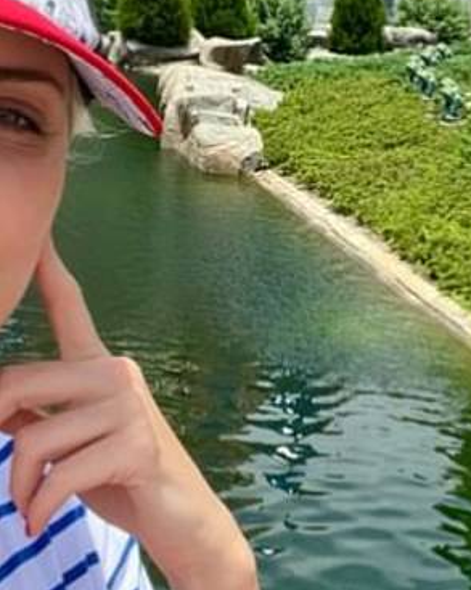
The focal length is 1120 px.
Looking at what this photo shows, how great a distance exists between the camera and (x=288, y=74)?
24.5 metres

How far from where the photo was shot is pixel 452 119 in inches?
746

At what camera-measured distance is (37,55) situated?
1.23 metres

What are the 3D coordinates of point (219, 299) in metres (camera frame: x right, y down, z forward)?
(-0.17, 0.05, 12.10)

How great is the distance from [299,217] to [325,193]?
0.92 meters

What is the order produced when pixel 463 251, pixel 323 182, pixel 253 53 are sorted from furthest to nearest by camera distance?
pixel 253 53 > pixel 323 182 > pixel 463 251

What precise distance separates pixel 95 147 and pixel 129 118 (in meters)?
1.76

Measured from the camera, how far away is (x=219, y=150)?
1835cm

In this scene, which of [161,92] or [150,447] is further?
[161,92]

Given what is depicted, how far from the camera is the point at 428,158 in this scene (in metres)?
16.9

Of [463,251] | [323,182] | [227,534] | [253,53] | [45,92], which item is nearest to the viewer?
[45,92]

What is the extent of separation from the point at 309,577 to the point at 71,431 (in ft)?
19.1

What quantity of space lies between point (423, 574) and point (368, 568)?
35 cm

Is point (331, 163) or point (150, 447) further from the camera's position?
point (331, 163)

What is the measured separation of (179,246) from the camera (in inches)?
548

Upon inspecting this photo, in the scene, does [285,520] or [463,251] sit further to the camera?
[463,251]

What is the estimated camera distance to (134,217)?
49.6ft

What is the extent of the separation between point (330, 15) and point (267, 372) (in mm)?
22957

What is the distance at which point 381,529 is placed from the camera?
7634 millimetres

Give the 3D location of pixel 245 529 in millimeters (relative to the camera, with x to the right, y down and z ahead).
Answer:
(67, 1480, 7326)

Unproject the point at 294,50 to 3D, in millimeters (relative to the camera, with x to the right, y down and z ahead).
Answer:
(1554, -6425, 29054)

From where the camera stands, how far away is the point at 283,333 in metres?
11.3

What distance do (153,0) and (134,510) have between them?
26891mm
